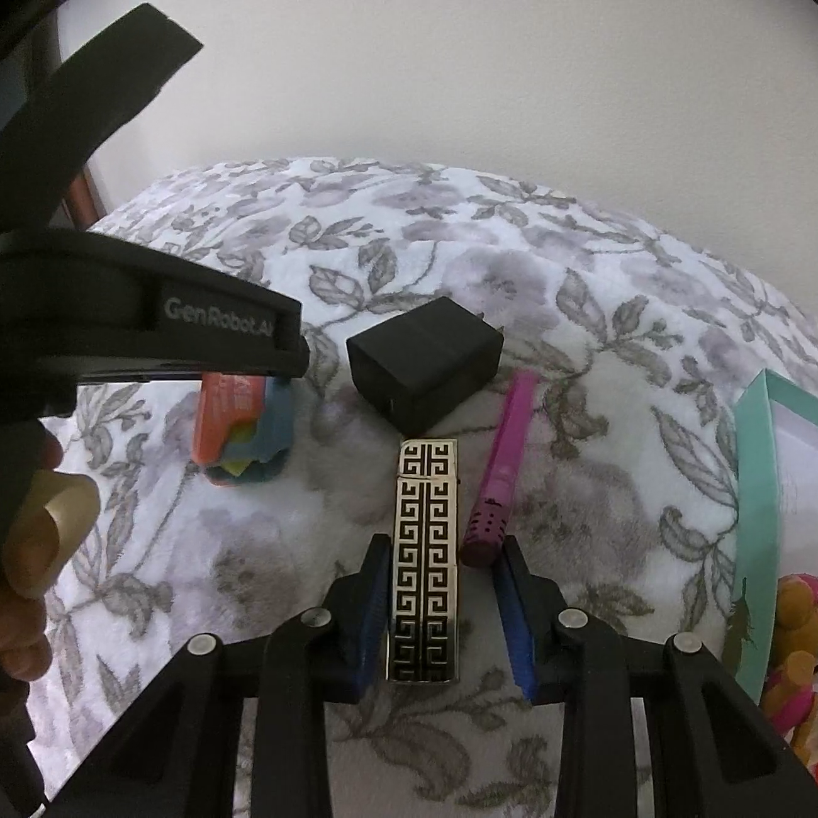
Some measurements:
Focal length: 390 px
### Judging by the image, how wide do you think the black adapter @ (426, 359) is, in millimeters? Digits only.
55

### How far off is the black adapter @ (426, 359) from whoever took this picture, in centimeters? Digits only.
13.6

